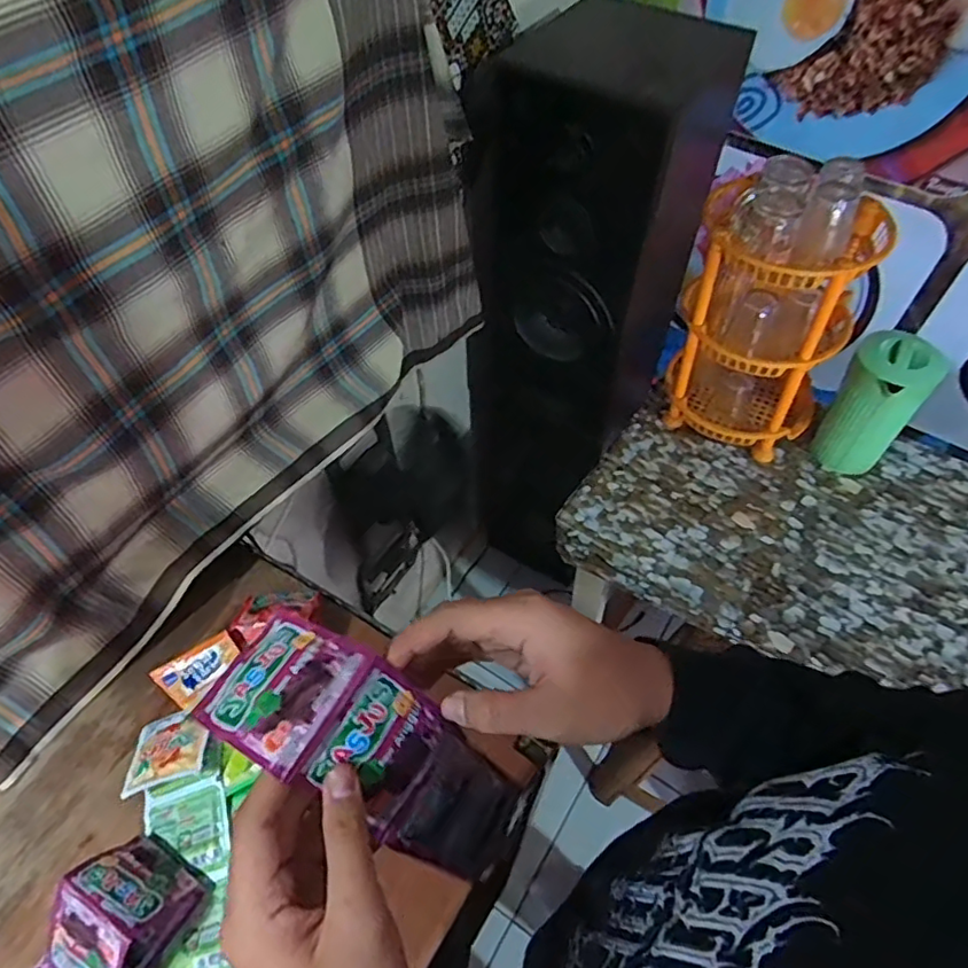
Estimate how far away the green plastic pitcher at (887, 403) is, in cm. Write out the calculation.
Opposite edges: (920, 337), (818, 465)
Actual size ≈ 23.6 cm
Apparent size = √((920 − 818)² + (465 − 337)²) = 164 px
Focal length ≈ 660 px
Distance from the camera = focal length × actual size / apparent size = 660 × 23.6 / 164 = 95.0 cm
